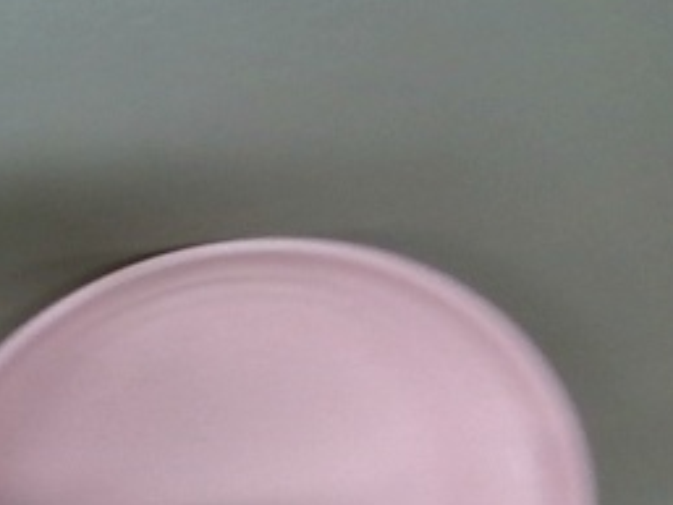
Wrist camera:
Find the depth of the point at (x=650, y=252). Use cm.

about 31.2 centimetres

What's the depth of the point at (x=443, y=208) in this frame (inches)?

about 11.5 inches

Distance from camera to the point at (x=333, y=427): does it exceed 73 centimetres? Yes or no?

no

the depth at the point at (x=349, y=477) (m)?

about 0.299 metres

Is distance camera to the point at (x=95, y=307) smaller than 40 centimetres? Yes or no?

yes

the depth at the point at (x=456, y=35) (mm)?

about 282 millimetres

